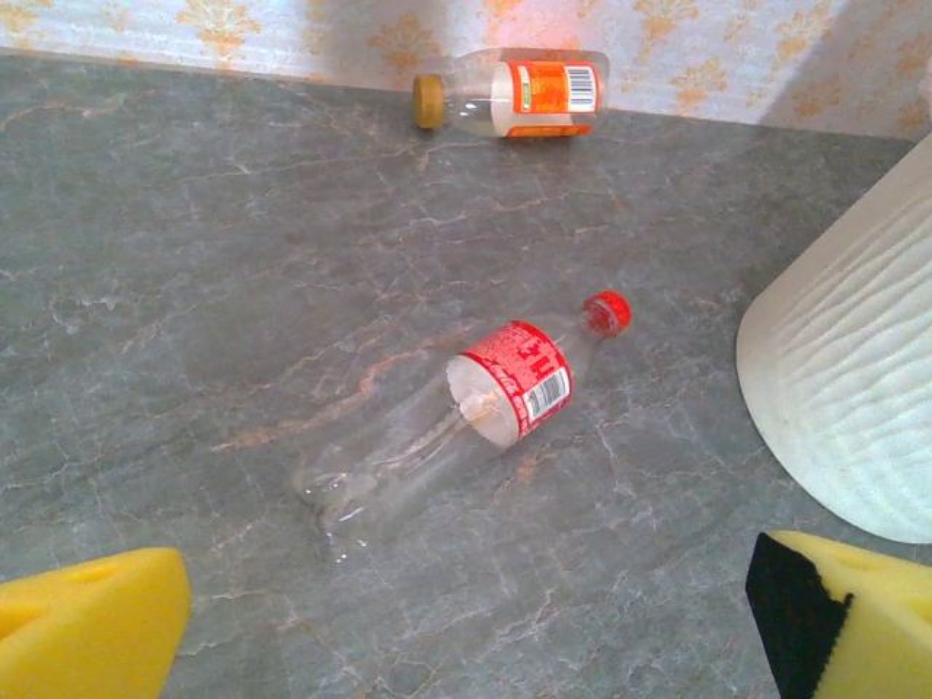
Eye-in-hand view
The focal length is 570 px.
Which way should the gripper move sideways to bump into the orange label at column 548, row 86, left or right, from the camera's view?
right
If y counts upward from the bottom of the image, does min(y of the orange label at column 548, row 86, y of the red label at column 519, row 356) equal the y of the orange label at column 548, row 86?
no
